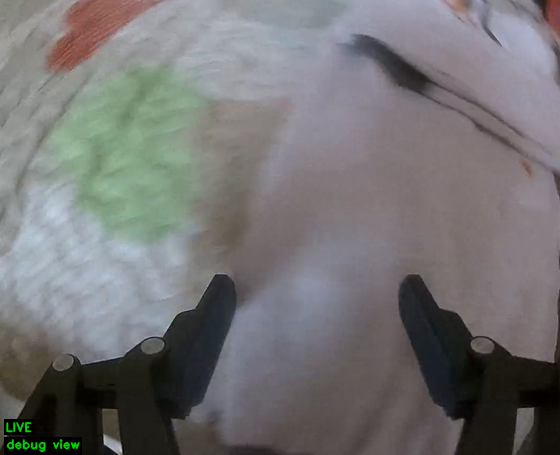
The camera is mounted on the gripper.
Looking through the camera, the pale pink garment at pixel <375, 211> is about 15.2 cm away.
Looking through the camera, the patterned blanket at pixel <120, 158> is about 14.2 cm away.
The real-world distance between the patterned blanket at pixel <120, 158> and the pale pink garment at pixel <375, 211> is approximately 12.6 cm.
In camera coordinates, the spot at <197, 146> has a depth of 15.1 cm.
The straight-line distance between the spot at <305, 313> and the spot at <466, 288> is 8.7 cm.
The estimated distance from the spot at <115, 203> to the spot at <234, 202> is 5.6 cm.
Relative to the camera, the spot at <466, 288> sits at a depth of 14.8 cm.
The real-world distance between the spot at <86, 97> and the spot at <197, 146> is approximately 7.5 cm.
